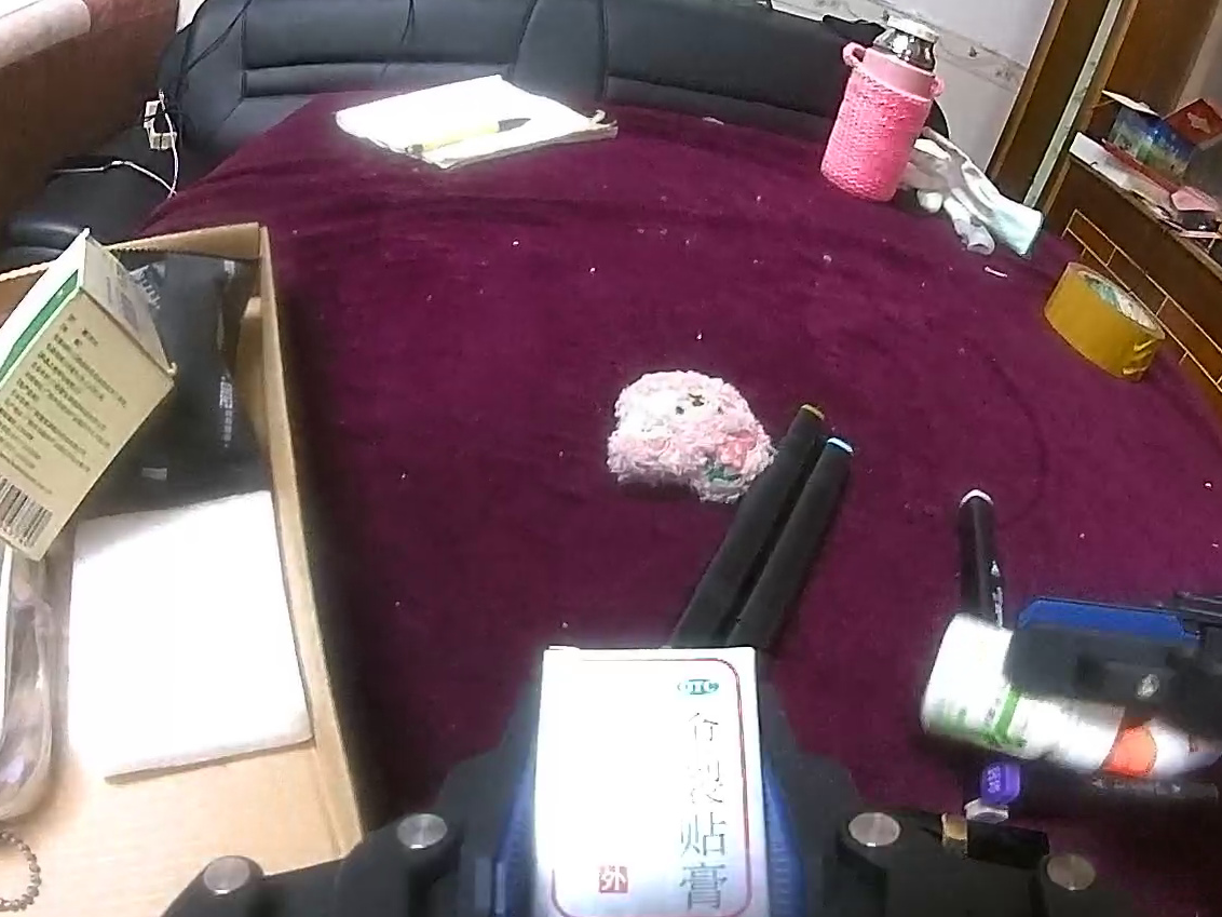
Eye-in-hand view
**Toward the purple cloth at x=543, y=288: must the cardboard box at x=279, y=450 shift left or right in the frame? Return JSON.**
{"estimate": "right"}

**Which horizontal direction in the frame leads the pink fluffy toy to the cardboard box at x=279, y=450? Return JSON.**
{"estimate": "left"}

**When the purple cloth at x=543, y=288 is the comparison point, does the flat white box at x=651, y=796 sit farther from the camera or closer to it? Return JSON.**
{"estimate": "closer"}

**With the flat white box at x=651, y=796 as the destination, does the pink fluffy toy travel closer to the camera or farther from the camera? Return JSON.**
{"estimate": "closer"}

